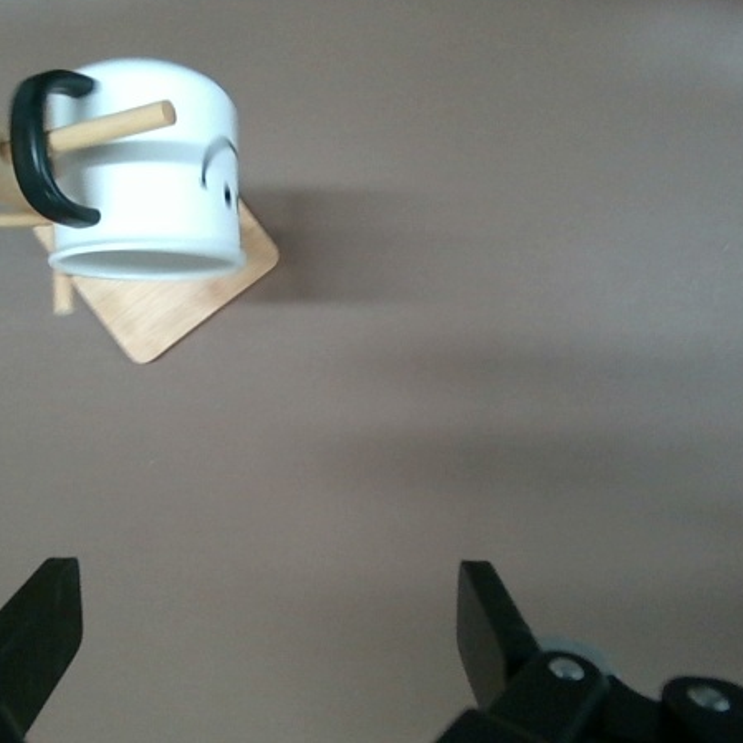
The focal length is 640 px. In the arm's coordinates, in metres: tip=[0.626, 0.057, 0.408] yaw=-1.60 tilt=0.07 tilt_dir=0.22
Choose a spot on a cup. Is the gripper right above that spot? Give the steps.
Cup: pixel (141, 206)
Where the gripper would land: (307, 411)
Error right in the picture: about -0.062 m
Error up in the picture: about 0.123 m
Picture right, in the arm's axes = (cos(yaw), sin(yaw)) = (cos(-1.60), sin(-1.60)) = (-0.029, -1.000)
Picture up, in the arm's axes = (-sin(yaw), cos(yaw)) = (1.000, -0.029)
Move = error right * picture right + error up * picture up = -0.062 * (-0.029, -1.000) + 0.123 * (1.000, -0.029) = (0.125, 0.058) m
New position = tip + move = (0.626, 0.057) + (0.125, 0.058) = (0.751, 0.115) m
Length of the move = sqrt(0.125^2 + 0.058^2) = 0.138 m
Lined up (within 0.02 m)? 0.138 >= 0.02, so no
